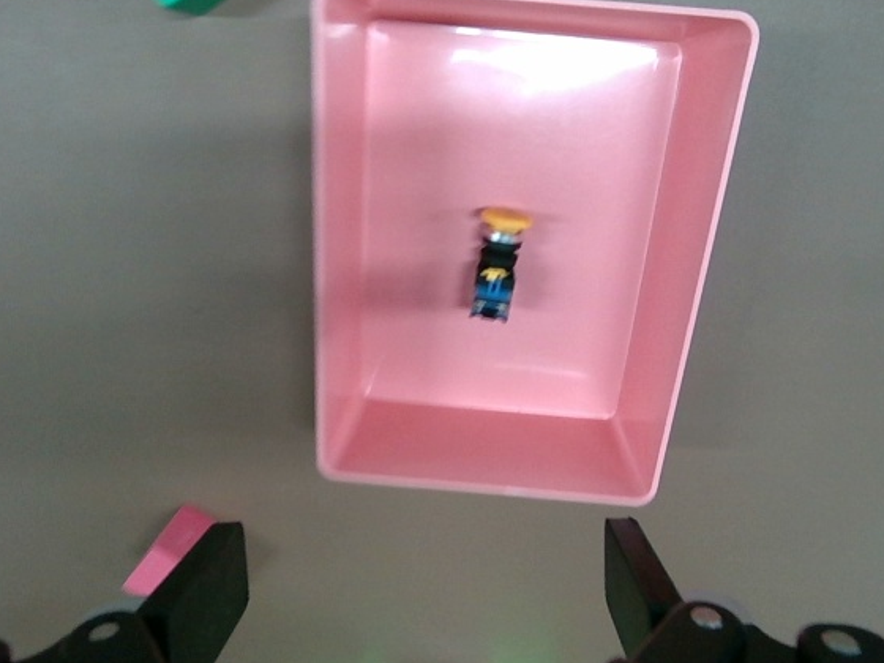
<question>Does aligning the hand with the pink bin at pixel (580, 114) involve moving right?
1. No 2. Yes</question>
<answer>2. Yes</answer>
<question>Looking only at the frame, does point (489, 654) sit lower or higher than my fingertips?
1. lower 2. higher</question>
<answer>1. lower</answer>
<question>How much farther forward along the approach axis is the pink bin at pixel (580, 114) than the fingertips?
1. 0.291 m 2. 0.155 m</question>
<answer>1. 0.291 m</answer>
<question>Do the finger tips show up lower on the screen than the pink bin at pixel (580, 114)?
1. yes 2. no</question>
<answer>1. yes</answer>
